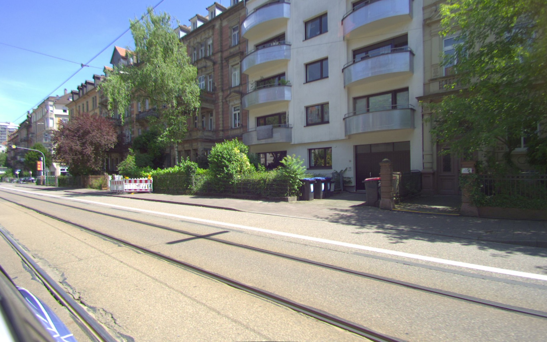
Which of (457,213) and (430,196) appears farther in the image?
(430,196)

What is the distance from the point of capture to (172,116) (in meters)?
23.6

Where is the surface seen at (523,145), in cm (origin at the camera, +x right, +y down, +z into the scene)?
(1123, -107, 1254)

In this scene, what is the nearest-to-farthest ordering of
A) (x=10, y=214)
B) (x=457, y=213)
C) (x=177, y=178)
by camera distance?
(x=457, y=213), (x=10, y=214), (x=177, y=178)

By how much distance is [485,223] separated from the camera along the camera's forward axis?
7.98 meters

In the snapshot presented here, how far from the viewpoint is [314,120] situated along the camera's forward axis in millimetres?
19521

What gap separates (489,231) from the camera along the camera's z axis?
712 cm

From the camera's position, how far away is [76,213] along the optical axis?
12.5 m

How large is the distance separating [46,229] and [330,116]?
15.1 metres

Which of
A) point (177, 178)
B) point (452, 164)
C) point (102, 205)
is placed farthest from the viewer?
point (177, 178)

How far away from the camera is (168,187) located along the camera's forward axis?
67.7 ft

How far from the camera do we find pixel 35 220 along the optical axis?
10.5m

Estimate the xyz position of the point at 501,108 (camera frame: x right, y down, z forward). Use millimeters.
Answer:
(6623, -1695, 8099)

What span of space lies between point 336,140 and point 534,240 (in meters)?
12.3

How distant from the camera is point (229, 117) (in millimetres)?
25140

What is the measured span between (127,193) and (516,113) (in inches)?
897

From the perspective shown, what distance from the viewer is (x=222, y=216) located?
11078 mm

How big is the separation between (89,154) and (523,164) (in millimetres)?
36180

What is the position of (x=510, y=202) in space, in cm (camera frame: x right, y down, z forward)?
(687, 90, 809)

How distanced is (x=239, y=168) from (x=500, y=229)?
1204 cm

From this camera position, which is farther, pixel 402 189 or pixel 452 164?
pixel 452 164

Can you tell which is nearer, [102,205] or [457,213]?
[457,213]

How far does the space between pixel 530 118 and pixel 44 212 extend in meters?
18.6
